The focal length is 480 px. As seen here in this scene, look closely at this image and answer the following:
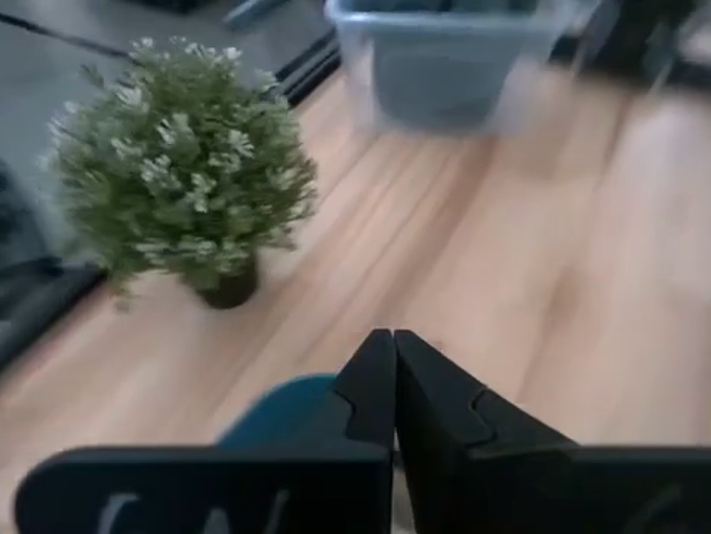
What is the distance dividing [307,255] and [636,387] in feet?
1.020

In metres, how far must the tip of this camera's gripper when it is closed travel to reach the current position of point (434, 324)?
0.325

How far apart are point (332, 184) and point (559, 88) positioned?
35.6 cm

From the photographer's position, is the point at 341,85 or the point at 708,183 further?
the point at 341,85

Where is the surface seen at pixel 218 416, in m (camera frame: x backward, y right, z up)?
(-0.379, -0.110, -0.119)

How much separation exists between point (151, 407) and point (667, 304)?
17.95 inches

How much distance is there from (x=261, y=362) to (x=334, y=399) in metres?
0.352

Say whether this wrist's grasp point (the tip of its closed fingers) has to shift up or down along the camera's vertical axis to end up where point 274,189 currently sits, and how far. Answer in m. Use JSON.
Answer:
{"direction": "up", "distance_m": 0.074}

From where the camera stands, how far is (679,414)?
367mm

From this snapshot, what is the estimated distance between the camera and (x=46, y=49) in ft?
8.894

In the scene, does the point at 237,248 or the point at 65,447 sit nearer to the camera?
the point at 237,248

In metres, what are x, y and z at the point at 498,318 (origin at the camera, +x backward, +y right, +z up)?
(-0.429, 0.127, -0.046)

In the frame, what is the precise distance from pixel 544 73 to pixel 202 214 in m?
0.577

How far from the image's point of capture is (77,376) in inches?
15.99

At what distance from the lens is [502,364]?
400 mm

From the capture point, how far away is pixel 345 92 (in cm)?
66.9

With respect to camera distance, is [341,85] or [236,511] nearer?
[236,511]

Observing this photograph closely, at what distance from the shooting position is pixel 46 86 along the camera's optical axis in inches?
96.82

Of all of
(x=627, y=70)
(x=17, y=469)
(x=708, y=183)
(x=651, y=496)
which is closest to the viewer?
(x=651, y=496)

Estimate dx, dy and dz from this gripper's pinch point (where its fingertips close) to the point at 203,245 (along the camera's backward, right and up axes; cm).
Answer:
(-20.5, -10.9, 3.4)

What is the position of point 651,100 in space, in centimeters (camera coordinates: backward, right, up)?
(-63.1, 38.8, 21.9)

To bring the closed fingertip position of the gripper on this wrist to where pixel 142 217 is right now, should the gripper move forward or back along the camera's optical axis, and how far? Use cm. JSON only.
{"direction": "forward", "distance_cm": 19.7}

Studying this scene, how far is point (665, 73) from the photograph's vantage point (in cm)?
64.3

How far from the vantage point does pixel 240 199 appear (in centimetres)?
31.5

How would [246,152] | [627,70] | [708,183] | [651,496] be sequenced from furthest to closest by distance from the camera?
[627,70]
[708,183]
[246,152]
[651,496]

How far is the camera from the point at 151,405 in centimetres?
38.7

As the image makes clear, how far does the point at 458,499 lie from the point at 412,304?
38.3cm
